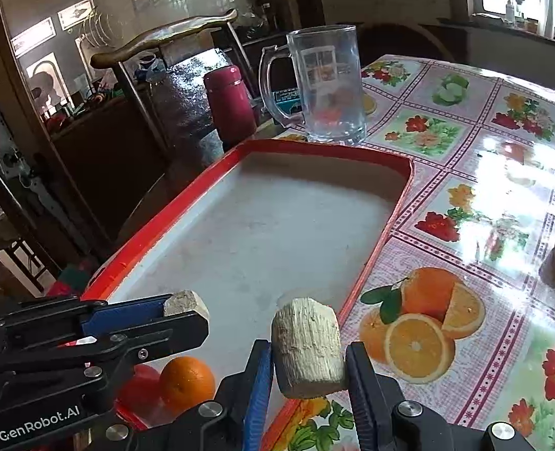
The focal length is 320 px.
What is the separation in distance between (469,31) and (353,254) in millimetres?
1603

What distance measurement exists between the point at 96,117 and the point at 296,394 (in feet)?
3.846

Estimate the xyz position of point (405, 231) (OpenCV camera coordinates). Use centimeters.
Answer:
(10.7, 0.3, 25.0)

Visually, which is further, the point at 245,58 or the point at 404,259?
the point at 245,58

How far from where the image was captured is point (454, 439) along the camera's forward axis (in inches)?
2.25

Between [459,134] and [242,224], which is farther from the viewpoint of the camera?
[459,134]

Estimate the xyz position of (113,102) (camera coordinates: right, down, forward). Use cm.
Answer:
(-59.1, -45.5, 96.6)

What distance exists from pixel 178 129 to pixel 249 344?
0.668m

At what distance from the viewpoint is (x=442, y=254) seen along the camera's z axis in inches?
8.72

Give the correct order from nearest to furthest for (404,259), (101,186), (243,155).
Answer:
1. (404,259)
2. (243,155)
3. (101,186)

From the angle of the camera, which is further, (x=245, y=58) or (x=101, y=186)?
(x=101, y=186)

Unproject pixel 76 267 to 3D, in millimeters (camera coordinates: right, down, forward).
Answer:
(-497, 85, 656)

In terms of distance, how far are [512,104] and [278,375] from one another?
47.8 cm

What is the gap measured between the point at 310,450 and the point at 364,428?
0.096 m

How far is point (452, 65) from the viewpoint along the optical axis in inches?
16.92

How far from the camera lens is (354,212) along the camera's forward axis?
0.906 feet

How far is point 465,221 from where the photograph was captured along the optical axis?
242mm

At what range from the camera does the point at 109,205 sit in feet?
3.702

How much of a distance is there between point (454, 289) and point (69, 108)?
137.8 centimetres

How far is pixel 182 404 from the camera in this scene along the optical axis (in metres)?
0.153

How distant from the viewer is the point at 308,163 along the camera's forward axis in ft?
1.129

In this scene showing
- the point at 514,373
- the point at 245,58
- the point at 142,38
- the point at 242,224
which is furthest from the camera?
the point at 245,58

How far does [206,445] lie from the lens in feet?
0.203
